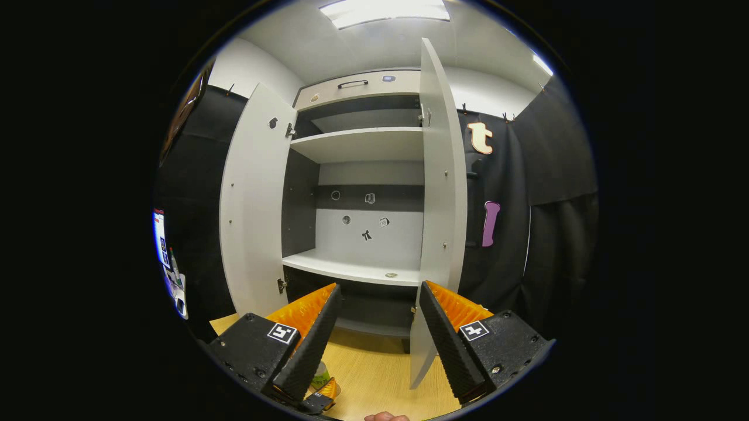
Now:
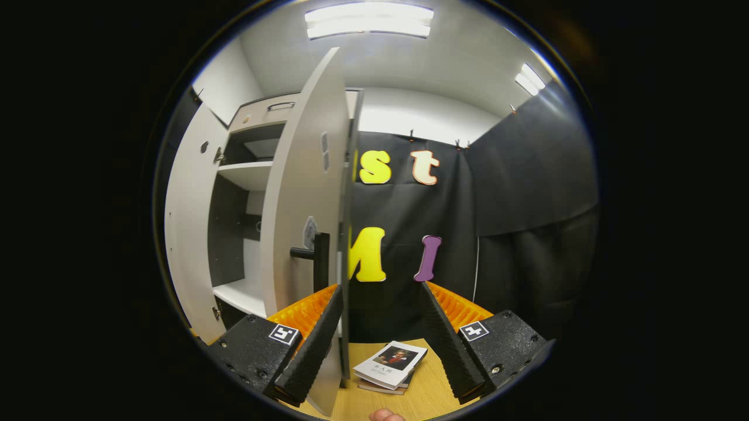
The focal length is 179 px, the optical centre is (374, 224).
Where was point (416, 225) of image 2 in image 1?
[479, 191]
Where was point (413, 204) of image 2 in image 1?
[475, 172]
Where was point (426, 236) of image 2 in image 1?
[487, 202]
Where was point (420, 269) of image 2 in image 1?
[484, 233]
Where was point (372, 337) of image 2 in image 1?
hidden
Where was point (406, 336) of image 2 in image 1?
hidden
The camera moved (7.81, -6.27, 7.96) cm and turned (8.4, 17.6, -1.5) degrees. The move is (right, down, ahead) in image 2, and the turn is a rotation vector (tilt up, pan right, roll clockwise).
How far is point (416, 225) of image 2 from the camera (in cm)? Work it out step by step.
Match in image 1: (479, 191)
Lens distortion: too large to triangulate
Depth by eye ≈ 84.5 cm
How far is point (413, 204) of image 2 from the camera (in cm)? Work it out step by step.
Match in image 1: (475, 172)
Lens distortion: too large to triangulate
Depth by eye ≈ 84.3 cm
